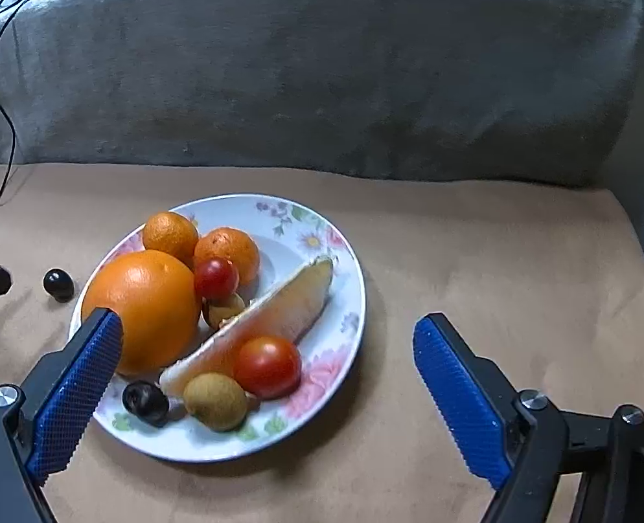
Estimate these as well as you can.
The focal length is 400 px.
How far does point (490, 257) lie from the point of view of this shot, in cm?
25.4 centimeters
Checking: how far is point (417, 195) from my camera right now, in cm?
30.1 centimeters
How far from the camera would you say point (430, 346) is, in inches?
4.4 inches
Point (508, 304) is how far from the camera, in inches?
9.1 inches
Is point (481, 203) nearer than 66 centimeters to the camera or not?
yes
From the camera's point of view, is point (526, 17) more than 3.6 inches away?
yes
